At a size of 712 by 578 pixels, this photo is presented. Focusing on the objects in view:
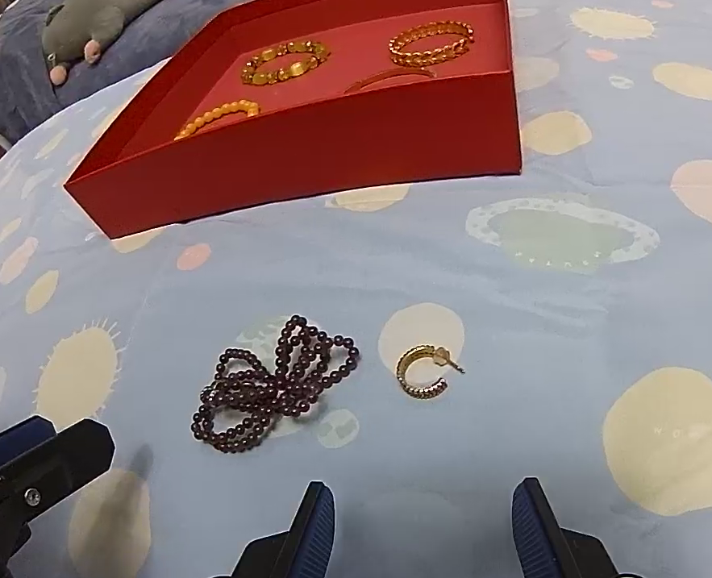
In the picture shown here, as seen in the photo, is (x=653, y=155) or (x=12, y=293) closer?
(x=653, y=155)

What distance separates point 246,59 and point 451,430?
1.262ft

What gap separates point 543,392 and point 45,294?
295mm

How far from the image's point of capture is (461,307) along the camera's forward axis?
0.555ft

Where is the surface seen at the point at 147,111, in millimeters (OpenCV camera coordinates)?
(-147, -127, 314)

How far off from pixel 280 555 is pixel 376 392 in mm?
78

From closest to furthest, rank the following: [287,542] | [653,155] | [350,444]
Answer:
[287,542]
[350,444]
[653,155]

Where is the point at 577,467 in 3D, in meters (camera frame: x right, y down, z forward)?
(0.061, 0.048, 0.122)

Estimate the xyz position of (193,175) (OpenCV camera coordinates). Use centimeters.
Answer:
(-7.9, -5.7, 23.2)

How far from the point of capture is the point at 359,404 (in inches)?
6.23

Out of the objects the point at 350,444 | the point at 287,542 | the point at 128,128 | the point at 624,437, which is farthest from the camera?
the point at 128,128

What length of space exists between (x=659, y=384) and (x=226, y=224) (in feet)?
0.671

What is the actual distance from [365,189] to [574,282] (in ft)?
0.343

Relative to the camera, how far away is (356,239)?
20.7cm

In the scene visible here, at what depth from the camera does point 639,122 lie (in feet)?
0.676

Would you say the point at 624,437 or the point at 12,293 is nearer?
the point at 624,437

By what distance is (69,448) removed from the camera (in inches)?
5.26

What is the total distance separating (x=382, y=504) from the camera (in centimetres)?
13.5

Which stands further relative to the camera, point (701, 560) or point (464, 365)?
point (464, 365)

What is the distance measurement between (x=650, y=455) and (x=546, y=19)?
31.1cm

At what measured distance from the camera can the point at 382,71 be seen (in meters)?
0.306

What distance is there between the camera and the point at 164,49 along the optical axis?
0.911m

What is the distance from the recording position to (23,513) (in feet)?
0.360
